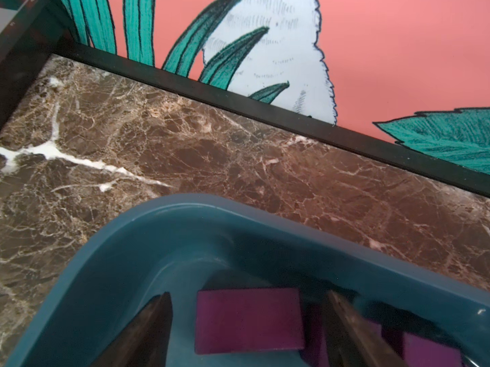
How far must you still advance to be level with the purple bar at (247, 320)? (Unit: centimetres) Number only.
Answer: 1.8
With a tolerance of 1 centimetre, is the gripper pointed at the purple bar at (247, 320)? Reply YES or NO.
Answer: NO
